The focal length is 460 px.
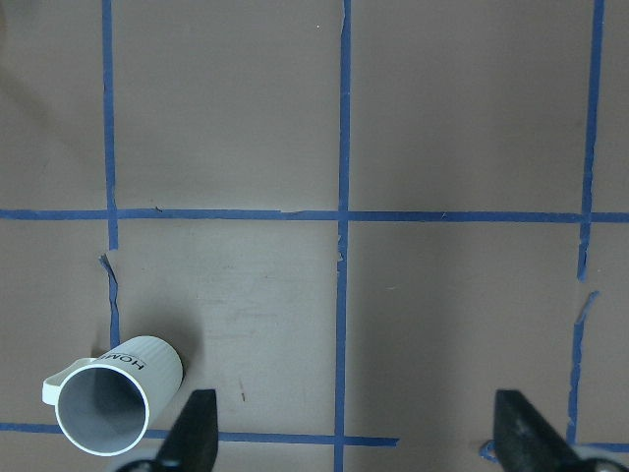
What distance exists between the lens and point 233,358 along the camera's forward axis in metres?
0.483

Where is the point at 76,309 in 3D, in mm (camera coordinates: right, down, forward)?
(-257, 76, 487)

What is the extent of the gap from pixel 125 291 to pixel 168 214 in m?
0.095

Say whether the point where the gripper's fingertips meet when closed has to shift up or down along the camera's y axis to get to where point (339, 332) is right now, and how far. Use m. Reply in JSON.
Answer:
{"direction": "down", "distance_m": 0.041}

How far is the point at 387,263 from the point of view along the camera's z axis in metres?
0.465

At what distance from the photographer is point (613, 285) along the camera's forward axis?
17.89 inches

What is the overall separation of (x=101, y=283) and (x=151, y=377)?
12.9 centimetres

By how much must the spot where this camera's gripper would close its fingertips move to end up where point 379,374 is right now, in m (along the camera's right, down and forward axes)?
(0.053, 0.085, 0.316)

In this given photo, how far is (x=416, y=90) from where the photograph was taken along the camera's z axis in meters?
0.449

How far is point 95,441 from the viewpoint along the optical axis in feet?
1.332

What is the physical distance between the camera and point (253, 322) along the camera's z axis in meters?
0.478

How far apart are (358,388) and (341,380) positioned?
0.020 meters

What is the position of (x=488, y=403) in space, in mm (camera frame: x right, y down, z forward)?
(178, 172, 472)

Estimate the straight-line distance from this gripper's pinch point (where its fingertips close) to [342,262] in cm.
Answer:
30.9

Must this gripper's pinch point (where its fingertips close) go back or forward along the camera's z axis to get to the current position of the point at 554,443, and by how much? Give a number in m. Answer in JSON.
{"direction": "back", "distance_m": 0.048}

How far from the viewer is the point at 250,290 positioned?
475mm

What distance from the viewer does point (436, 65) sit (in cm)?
44.5

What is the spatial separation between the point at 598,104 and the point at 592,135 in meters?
0.029

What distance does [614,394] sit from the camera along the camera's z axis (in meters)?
0.464

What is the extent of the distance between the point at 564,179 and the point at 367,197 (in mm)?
194

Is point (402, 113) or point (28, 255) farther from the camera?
point (28, 255)

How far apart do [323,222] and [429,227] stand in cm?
10.7

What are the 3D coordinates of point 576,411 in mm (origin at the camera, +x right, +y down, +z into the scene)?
(267, 179, 468)
